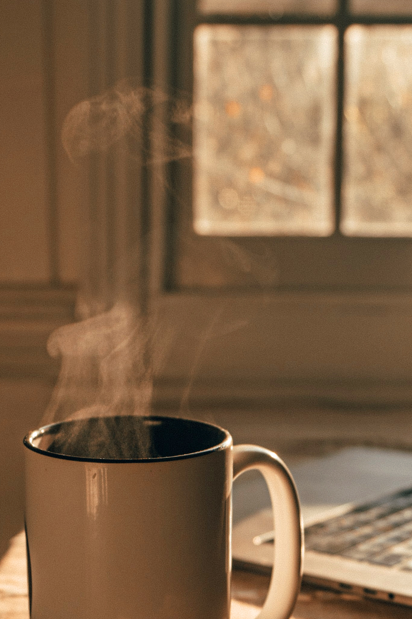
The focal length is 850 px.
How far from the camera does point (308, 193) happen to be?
59.3 inches

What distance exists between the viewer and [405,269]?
1.48 m

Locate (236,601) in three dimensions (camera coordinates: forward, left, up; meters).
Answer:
(0.64, -0.02, -0.21)

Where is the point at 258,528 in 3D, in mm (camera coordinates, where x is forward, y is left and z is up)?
(748, -46, -187)

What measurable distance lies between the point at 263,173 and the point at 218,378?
372 mm

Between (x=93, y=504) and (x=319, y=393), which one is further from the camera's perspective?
(x=319, y=393)

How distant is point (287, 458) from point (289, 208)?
64cm

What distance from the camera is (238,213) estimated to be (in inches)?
59.8

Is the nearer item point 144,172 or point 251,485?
point 251,485

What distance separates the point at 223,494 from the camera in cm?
48

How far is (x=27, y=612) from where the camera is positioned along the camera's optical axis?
619 millimetres

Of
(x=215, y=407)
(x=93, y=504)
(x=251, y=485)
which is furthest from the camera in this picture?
(x=215, y=407)

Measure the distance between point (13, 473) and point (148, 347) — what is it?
1.09 feet

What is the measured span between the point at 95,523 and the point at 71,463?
0.11ft

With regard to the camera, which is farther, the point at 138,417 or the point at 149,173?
the point at 149,173

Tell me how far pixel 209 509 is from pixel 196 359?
38.3 inches

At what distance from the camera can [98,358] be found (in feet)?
3.61

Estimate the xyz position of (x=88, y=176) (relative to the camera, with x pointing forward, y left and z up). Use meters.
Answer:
(1.40, 0.19, 0.22)

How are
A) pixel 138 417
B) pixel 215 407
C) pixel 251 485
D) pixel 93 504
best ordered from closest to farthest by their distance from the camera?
pixel 93 504 < pixel 138 417 < pixel 251 485 < pixel 215 407

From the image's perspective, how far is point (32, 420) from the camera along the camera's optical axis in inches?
57.8

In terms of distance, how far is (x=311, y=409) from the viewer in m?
1.29

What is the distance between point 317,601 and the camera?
25.9 inches

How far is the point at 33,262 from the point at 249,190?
0.40 metres
